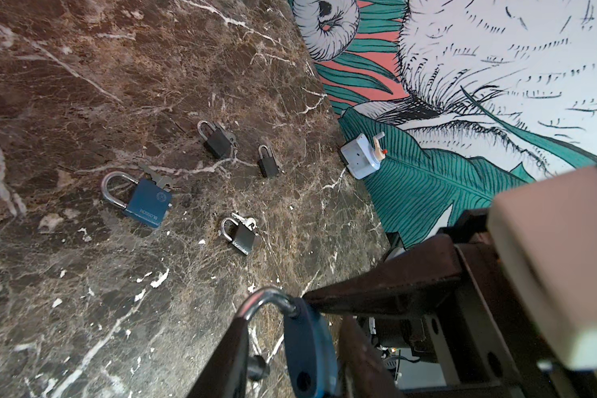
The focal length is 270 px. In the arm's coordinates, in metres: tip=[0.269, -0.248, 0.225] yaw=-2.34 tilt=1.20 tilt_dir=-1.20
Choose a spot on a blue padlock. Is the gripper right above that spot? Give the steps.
Blue padlock: at (310, 351)
Going straight down, the gripper lands at: (287, 331)
Offset right in the image ≈ 0.029 m
Offset up in the image ≈ -0.005 m
Image right, in the arm's axes = (cos(yaw), sin(yaw)) = (cos(-2.34), sin(-2.34)) = (-0.696, -0.718)
Image up, in the arm's axes = (-sin(yaw), cos(yaw)) = (0.718, -0.696)
Move = offset right * image right + offset up * image up = 0.029 * (-0.696, -0.718) + (-0.005) * (0.718, -0.696) = (-0.024, -0.017) m
Target = tip + move = (0.269, -0.248) + (-0.024, -0.017) = (0.245, -0.265) m
Distance to move = sqrt((-0.024)^2 + (-0.017)^2) = 0.029 m
Lined up (within 0.02 m)? 0.029 >= 0.02, so no
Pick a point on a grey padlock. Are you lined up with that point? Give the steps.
Grey padlock: at (243, 239)
Going straight down, the gripper lands at: (287, 331)
Offset right in the image ≈ 0.128 m, after correcting for the viewing angle (in raw pixels, the point is left of the landing spot)
Offset up in the image ≈ 0.109 m
Image right, in the arm's axes = (cos(yaw), sin(yaw)) = (cos(-2.34), sin(-2.34)) = (-0.696, -0.718)
Image up, in the arm's axes = (-sin(yaw), cos(yaw)) = (0.718, -0.696)
Move = offset right * image right + offset up * image up = 0.128 * (-0.696, -0.718) + 0.109 * (0.718, -0.696) = (-0.011, -0.168) m
Target = tip + move = (0.269, -0.248) + (-0.011, -0.168) = (0.258, -0.416) m
Distance to move = sqrt((-0.011)^2 + (-0.168)^2) = 0.168 m
Lined up (within 0.02 m)? 0.168 >= 0.02, so no
